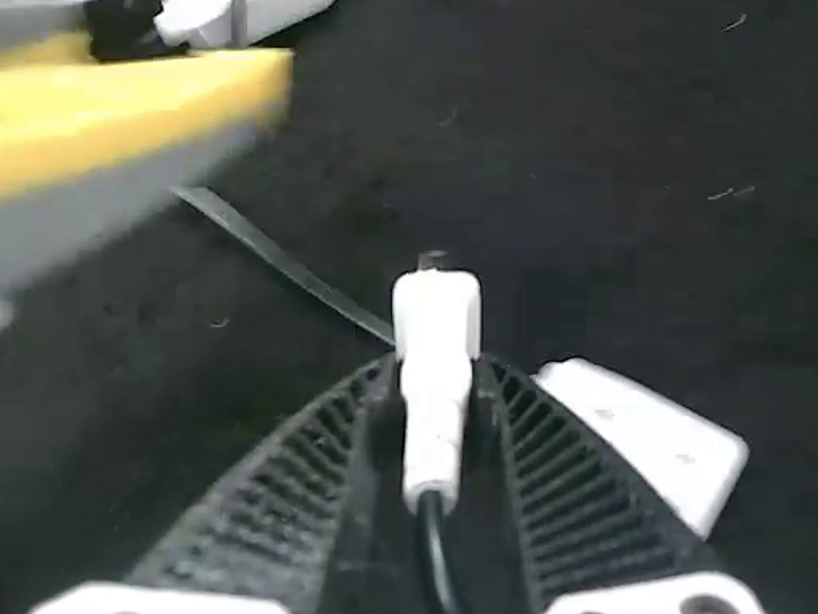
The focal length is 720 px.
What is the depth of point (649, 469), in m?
0.167
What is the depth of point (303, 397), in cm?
19.9
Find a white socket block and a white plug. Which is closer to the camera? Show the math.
White socket block: at (643, 439), depth ≈ 16.9 cm
White plug: at (434, 385), depth ≈ 12.3 cm
Compare the depths: 12.3 < 16.9
Closer: white plug
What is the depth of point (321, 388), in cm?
20.0
